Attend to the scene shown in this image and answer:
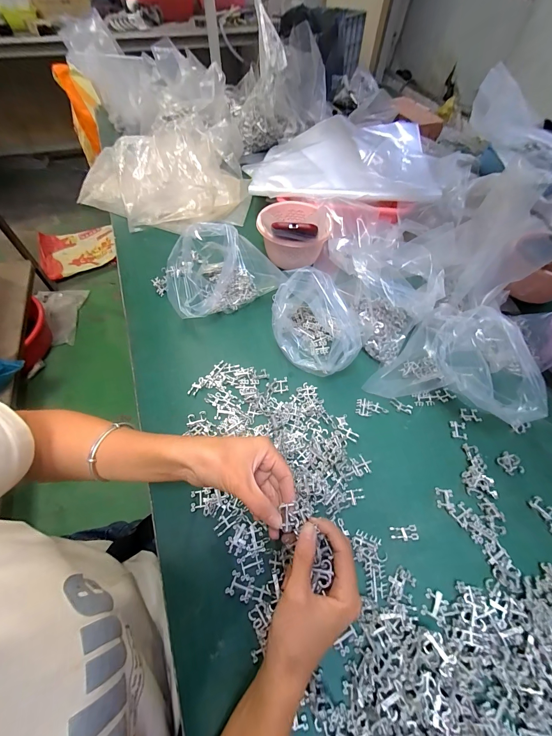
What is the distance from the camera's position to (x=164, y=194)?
0.681m

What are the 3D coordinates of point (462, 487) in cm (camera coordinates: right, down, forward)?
(24.7, 15.8, 39.4)

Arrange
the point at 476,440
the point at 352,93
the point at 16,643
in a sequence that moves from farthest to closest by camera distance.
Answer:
1. the point at 352,93
2. the point at 476,440
3. the point at 16,643

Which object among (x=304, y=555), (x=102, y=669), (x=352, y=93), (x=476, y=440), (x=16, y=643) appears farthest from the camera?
(x=352, y=93)

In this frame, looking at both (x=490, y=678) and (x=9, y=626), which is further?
(x=490, y=678)

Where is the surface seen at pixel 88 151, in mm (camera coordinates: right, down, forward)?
(-835, -963, 1323)

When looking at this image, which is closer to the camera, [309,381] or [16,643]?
[16,643]

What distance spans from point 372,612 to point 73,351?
155.9 cm

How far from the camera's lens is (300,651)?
226 millimetres

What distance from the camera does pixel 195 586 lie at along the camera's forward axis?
1.074 feet

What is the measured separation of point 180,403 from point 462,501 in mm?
408

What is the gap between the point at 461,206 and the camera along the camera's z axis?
58.9cm

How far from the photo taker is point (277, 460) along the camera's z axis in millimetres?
297

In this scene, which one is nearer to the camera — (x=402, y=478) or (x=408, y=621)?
(x=408, y=621)

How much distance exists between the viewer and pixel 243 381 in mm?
473

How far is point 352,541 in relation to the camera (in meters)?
0.354

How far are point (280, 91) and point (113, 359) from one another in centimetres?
122.8

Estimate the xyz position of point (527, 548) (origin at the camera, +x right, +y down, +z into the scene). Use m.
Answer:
(0.306, 0.220, 0.362)

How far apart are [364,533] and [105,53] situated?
1.373 meters

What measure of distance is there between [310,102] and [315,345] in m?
0.748

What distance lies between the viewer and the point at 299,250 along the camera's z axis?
0.564 m

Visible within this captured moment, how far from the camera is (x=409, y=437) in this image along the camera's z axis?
0.434m

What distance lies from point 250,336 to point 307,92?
0.739 metres
